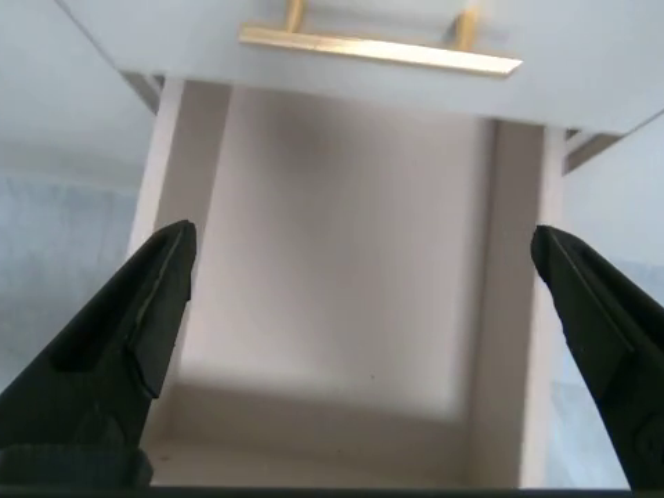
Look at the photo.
What's the camera's distance to the spot at pixel (163, 184)? Roughly 38.3 cm.
Find which of the spot at pixel (80, 255) and the spot at pixel (293, 147) lies farther from the camera. The spot at pixel (80, 255).
How far off is the spot at pixel (490, 191) from whoever took this picture? Roughly 49.3 cm.
What depth does the camera see the spot at pixel (360, 436) at? Roughly 49.7 cm.
